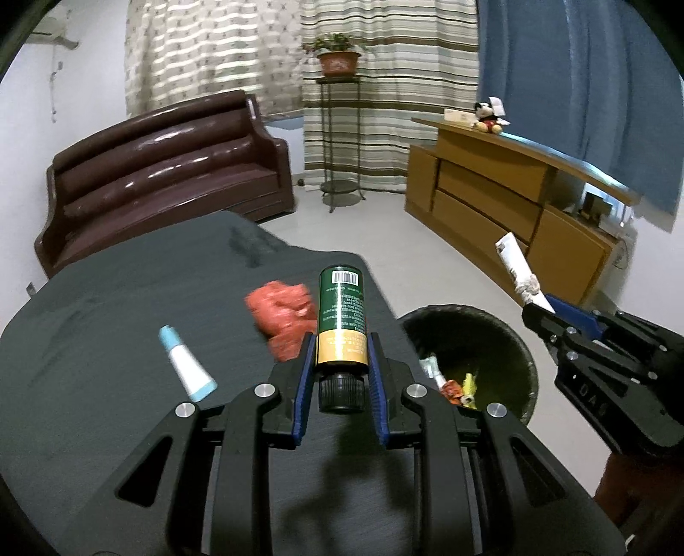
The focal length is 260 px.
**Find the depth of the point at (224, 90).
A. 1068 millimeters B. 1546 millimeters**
B

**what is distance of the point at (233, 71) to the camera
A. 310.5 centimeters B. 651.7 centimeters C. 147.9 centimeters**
C

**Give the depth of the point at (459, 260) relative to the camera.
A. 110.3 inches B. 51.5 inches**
B

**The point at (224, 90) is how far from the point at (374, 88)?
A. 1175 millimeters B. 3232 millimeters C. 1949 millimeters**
A

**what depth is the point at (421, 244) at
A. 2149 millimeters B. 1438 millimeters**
B

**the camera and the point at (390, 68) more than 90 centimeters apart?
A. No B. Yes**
B

